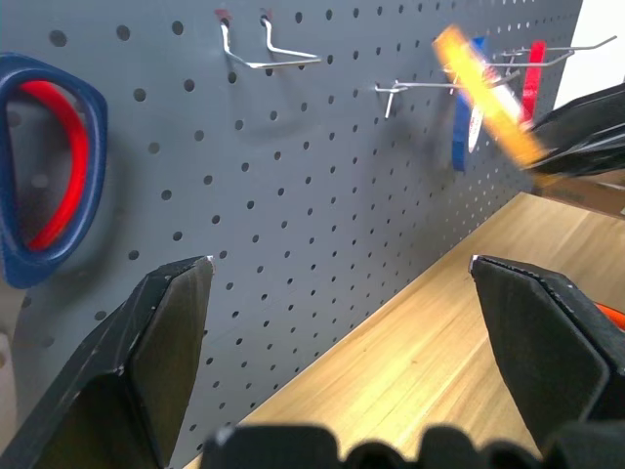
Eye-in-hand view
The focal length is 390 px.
measured depth of the spot at pixel [519, 15] ... 409mm.
the spot at pixel [242, 362] camera range ... 286mm.
depth reading for the spot at pixel [132, 379] ... 62mm.
depth of the spot at pixel [276, 213] ... 256mm.
foreground pick, the spot at pixel [219, 173] vs the spot at pixel [259, 359] ... The spot at pixel [219, 173].
the spot at pixel [67, 212] depth ... 150mm.
